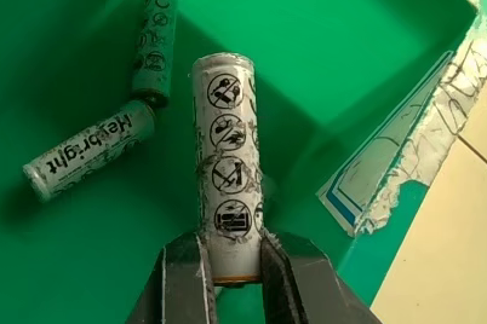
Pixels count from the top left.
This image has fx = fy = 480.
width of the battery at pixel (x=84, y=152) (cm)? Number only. 1.4
